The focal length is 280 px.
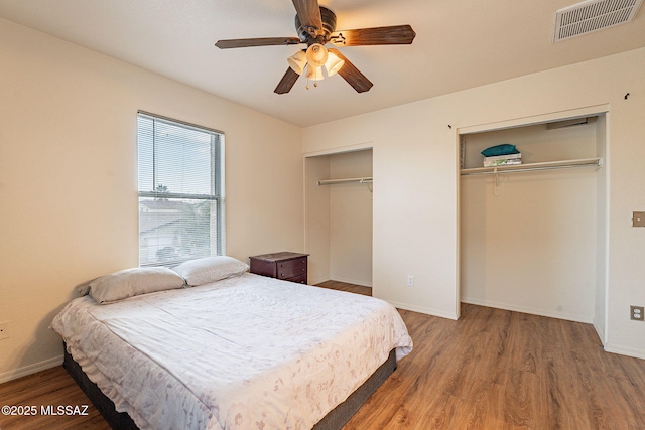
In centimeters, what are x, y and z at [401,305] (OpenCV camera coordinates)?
(105, 120, 374)

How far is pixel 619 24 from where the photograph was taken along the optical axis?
6.75 feet

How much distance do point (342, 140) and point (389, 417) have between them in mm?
3416

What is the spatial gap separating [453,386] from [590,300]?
91.8 inches

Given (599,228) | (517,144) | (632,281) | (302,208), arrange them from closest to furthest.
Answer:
(632,281), (599,228), (517,144), (302,208)

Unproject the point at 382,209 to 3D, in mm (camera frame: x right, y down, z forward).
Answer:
(819, -69, 3863)

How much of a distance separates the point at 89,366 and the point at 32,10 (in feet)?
7.89

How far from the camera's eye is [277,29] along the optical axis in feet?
7.03

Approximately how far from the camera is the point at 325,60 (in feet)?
6.17

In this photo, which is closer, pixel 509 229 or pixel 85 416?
pixel 85 416

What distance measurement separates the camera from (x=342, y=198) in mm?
5043

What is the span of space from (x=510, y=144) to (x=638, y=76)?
1.22 meters

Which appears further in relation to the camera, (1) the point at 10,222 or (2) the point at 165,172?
(2) the point at 165,172

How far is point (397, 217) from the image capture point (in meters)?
3.74

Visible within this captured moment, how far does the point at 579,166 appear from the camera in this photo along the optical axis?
3.15m

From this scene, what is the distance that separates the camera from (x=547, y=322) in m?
3.19

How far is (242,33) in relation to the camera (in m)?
2.18

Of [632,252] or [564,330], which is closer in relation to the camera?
[632,252]

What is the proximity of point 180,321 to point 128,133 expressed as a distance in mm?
1891

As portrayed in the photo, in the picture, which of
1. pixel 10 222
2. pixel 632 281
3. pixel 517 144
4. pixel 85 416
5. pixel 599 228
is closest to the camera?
pixel 85 416

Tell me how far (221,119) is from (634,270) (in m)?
4.35

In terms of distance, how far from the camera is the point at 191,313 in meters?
2.00

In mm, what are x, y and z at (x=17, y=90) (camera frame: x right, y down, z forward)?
(-2262, -927, 2098)
